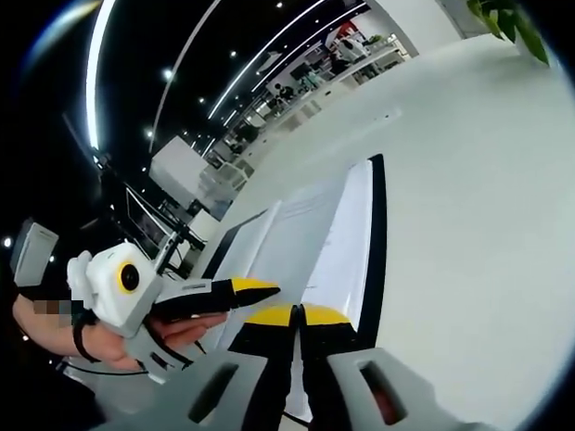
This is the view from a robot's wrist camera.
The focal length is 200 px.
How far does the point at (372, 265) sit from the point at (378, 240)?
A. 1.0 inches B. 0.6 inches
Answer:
A
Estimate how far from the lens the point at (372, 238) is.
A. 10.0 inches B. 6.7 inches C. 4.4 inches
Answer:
B
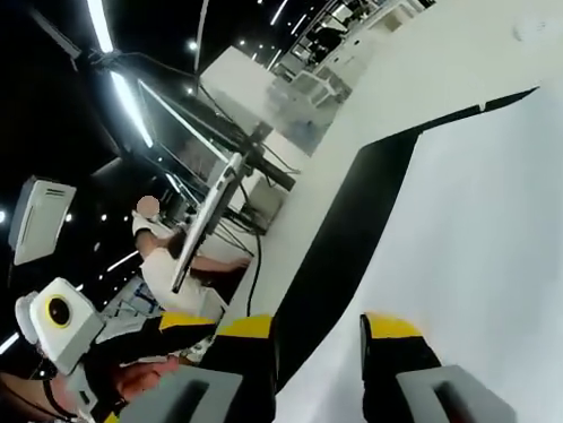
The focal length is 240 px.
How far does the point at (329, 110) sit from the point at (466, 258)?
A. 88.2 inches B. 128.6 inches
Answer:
B
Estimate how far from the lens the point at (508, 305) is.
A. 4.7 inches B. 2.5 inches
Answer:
B
